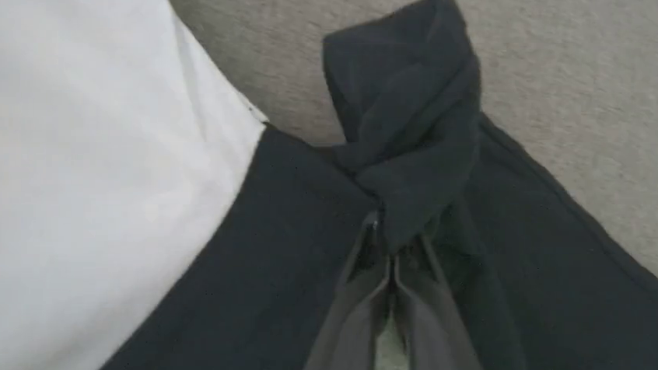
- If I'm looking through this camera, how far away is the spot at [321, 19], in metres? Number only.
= 0.153
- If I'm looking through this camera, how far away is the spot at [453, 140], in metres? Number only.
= 0.122
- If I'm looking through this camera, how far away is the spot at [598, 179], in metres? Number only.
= 0.181
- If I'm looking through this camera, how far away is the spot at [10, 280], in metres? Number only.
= 0.129
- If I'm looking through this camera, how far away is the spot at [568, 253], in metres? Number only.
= 0.170
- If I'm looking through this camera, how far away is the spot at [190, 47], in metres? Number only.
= 0.137
